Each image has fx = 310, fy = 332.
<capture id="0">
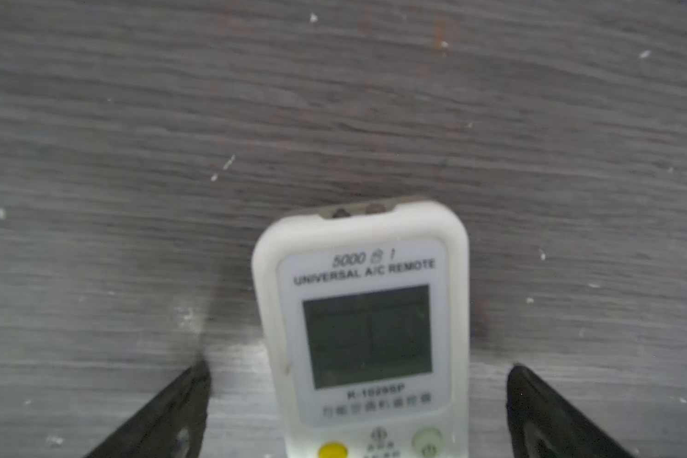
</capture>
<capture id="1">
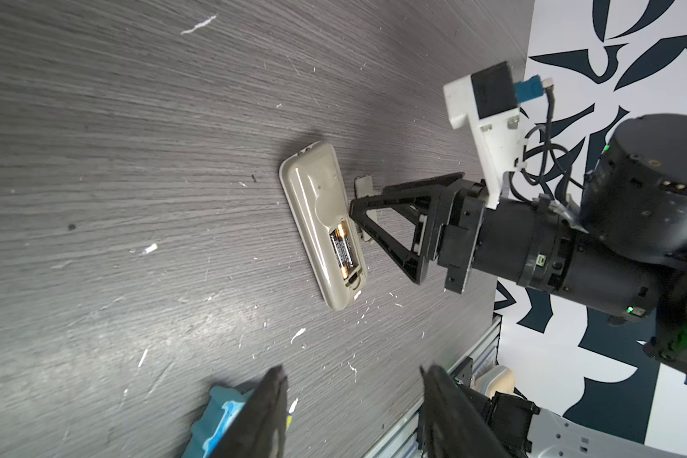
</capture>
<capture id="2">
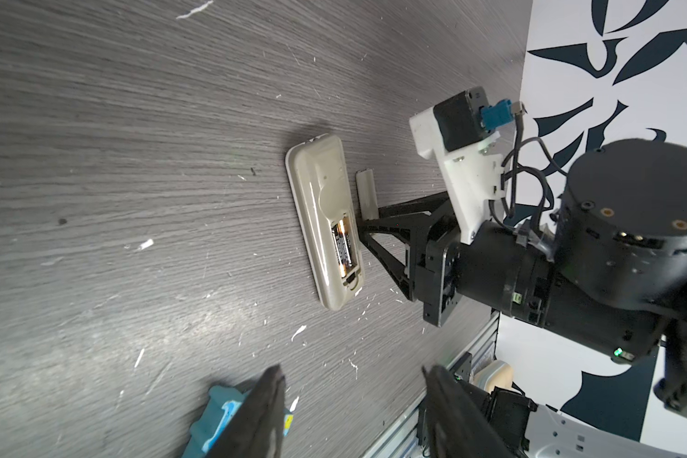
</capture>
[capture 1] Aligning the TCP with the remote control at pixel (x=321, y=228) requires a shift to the left.
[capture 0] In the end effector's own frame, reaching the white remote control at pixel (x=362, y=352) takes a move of 0 in right, 1 in up and 0 in back.
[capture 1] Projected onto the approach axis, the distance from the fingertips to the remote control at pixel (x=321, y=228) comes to 6 in.
